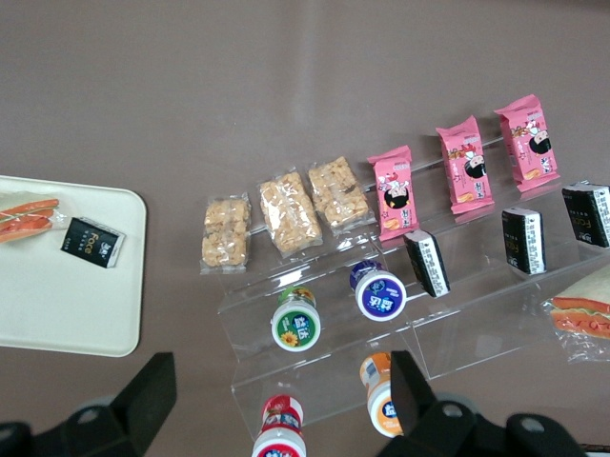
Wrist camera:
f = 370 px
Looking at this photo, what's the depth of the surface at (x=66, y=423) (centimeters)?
9.6 centimetres
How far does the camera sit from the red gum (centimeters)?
37.4 centimetres
